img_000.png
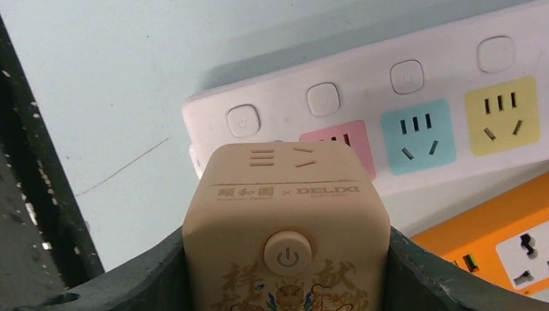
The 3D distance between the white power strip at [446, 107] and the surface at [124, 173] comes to 19.2 cm.
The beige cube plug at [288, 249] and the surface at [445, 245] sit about 15.3 cm from each other.
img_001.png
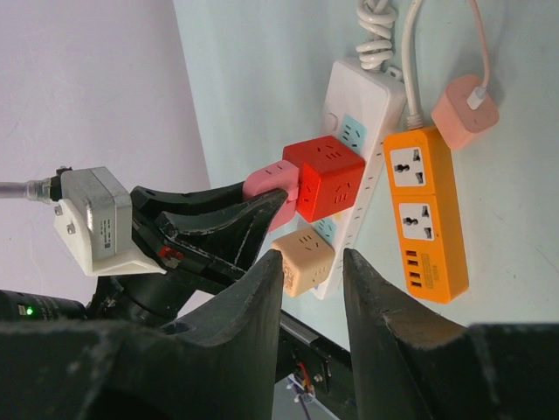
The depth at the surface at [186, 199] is 30.2 cm.
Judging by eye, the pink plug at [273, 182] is 33.0 cm from the camera.
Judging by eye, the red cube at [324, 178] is 33.8 cm from the camera.
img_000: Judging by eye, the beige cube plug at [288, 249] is 10.0 cm from the camera.
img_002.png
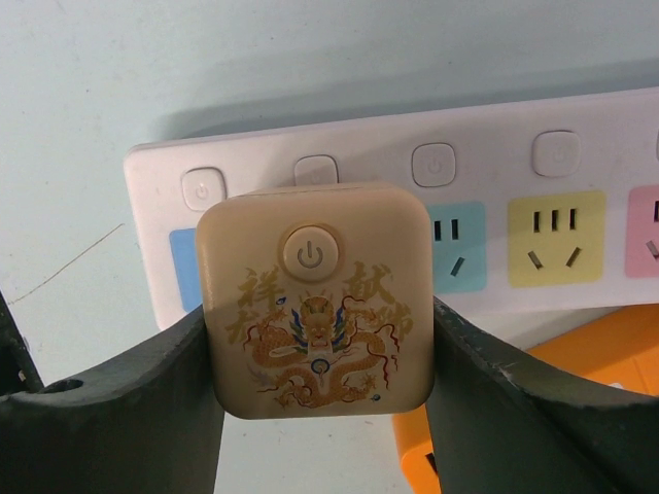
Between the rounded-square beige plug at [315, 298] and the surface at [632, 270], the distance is 12.8 cm.
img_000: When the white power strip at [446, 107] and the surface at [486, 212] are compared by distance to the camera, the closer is the white power strip at [446, 107].
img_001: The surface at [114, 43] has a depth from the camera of 74.4 cm.
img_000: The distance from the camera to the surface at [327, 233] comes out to 10.1 cm.
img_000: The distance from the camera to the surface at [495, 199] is 22.8 cm.
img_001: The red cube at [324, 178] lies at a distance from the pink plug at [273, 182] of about 4.6 cm.
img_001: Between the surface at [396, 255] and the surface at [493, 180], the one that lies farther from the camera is the surface at [396, 255].
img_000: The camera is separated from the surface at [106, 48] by 23.0 cm.
